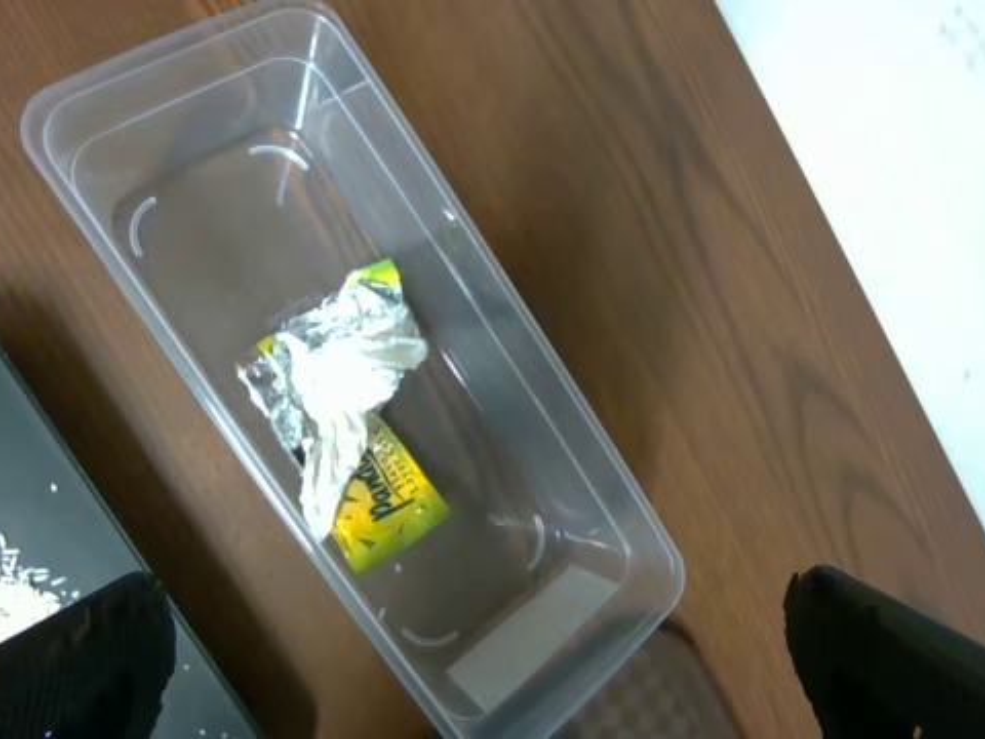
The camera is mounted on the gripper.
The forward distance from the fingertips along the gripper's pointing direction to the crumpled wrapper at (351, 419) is 20.0 centimeters.
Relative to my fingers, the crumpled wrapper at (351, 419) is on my left.
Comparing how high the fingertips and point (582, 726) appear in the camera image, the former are higher.
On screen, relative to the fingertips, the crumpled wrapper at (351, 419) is higher.
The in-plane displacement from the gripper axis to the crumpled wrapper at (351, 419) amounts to 5.7 centimeters left and 8.7 centimeters down.
